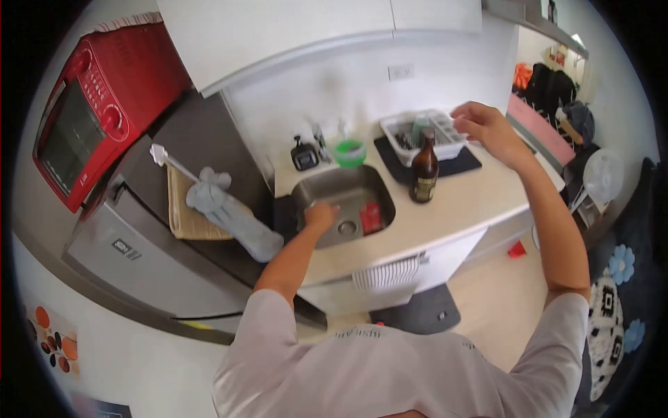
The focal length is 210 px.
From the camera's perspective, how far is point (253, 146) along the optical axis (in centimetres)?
88.8

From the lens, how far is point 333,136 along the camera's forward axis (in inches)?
34.87

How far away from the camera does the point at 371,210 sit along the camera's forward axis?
3.082ft

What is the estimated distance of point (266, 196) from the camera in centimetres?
85.5

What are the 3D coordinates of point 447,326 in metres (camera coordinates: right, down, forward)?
(0.722, 0.728, 1.163)

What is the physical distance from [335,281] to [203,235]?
49.2 cm

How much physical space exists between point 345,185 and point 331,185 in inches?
2.40

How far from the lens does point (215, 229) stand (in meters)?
0.421

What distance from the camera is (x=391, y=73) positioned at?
2.341ft

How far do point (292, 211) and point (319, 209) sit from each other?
333 millimetres

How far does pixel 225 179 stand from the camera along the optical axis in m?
0.404

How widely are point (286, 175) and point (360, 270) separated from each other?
0.542m

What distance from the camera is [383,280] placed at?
774 mm

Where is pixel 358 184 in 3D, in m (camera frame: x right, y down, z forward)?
(0.086, -0.147, 0.947)

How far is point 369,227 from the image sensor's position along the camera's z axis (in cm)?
91.0

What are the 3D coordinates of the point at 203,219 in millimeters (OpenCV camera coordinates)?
(-285, 4, 384)
